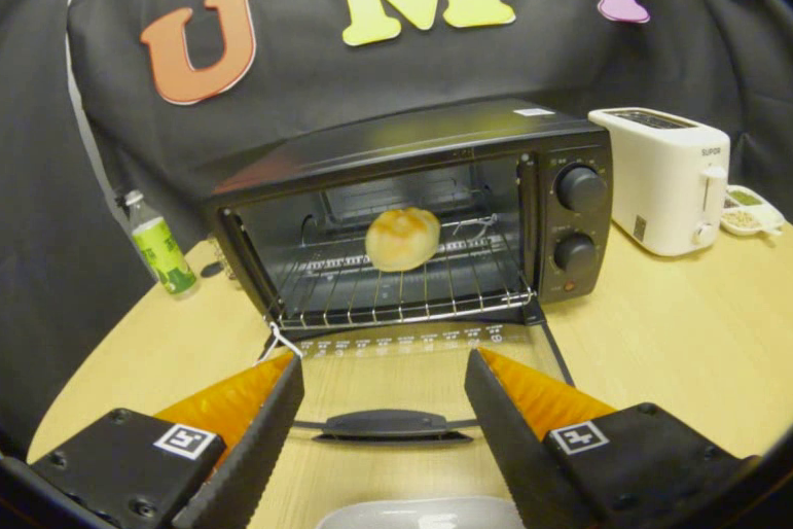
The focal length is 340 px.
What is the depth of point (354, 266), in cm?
37.4
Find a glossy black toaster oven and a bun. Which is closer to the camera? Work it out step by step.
Glossy black toaster oven: at (455, 157), depth ≈ 21.6 cm
Bun: at (400, 235), depth ≈ 27.9 cm
Depths: 21.6 < 27.9
Closer: glossy black toaster oven
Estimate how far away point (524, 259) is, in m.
0.264
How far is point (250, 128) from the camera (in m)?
0.596
